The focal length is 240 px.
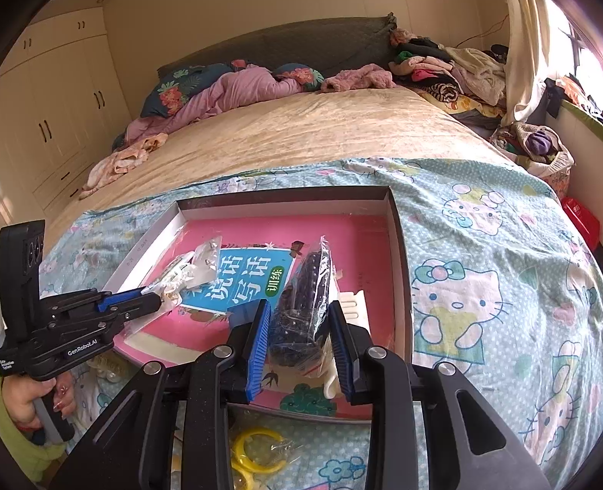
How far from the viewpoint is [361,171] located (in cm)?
35.0

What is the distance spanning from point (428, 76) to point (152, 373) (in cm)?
165.2

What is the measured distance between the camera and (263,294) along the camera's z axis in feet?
0.679

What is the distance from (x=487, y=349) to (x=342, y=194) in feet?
0.714

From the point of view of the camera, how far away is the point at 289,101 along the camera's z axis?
1.028m

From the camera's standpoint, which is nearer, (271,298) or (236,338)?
(236,338)

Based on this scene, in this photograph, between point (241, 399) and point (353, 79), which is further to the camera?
point (353, 79)

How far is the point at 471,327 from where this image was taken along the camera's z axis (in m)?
0.144

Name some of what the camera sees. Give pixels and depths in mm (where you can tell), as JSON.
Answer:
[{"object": "bag", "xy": [255, 453]}, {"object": "wardrobe", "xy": [55, 112]}, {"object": "Hello Kitty sheet", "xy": [474, 288], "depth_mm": 167}]

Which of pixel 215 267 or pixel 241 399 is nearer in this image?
pixel 241 399

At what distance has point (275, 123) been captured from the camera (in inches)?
27.52

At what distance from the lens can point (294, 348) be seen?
11.1cm

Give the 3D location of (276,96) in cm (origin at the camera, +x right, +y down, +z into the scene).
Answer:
(-14.3, -88.2, 119.5)

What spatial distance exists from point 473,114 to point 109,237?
1.773 meters

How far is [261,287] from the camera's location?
21.3 centimetres

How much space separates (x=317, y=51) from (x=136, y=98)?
2.058m

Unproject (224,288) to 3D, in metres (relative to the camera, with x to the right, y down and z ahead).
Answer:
(-0.075, 0.043, 0.219)

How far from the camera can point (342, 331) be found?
0.095 m
